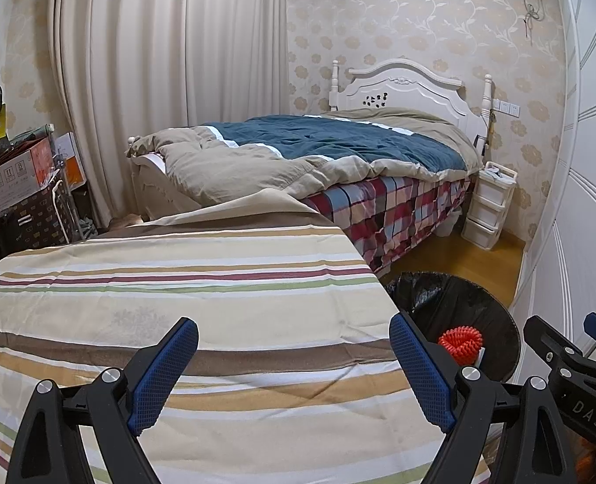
What is the true 3D distance from the point at (251, 466) to the point at (270, 89) in centimetres?
Answer:
264.1 centimetres
Where along the depth axis is the point at (251, 466), counting from the camera in centimetres?
Answer:
14.5 centimetres
Give me the depth of the point at (370, 413). Use centimetres.
Answer:
18.7 centimetres
So how far away from us is the point at (269, 58) in this picture in centimetres?
Answer:
205.3 centimetres
Find the depth of the point at (215, 449). Use centimetres.
Answer:
15.4 centimetres
Estimate depth: the point at (511, 329). Use centimetres.
Answer:
33.8 centimetres
Estimate depth: the point at (175, 175). Use centimetres.
Answer:
69.6 centimetres
